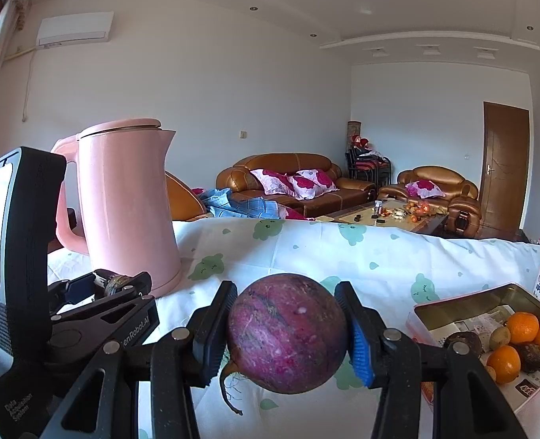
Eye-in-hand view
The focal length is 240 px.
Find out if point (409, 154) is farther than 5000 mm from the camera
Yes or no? no
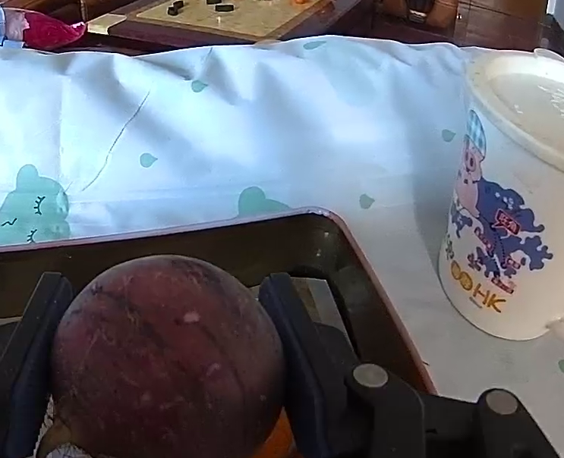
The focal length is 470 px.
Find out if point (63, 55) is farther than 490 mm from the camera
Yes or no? no
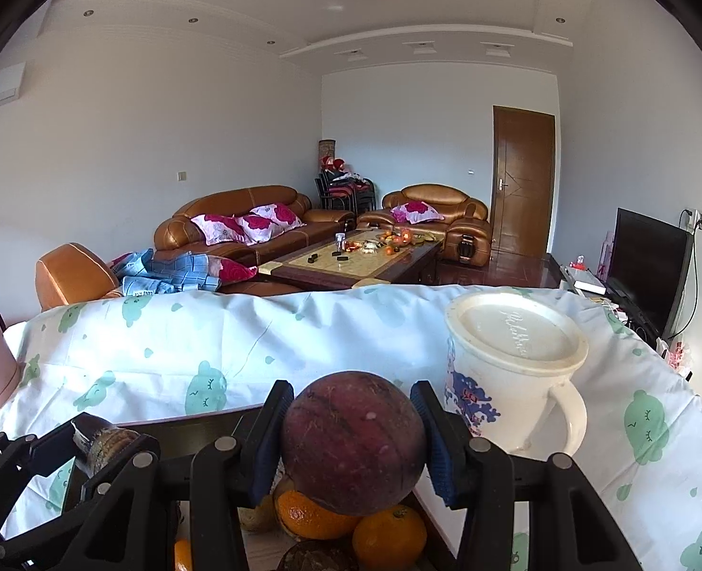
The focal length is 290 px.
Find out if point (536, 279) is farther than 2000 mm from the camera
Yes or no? yes
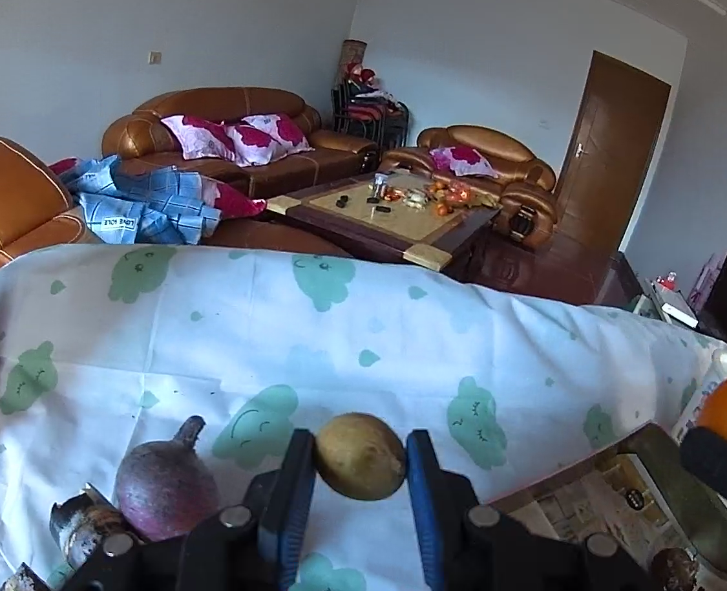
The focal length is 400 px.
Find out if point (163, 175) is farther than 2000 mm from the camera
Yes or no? no
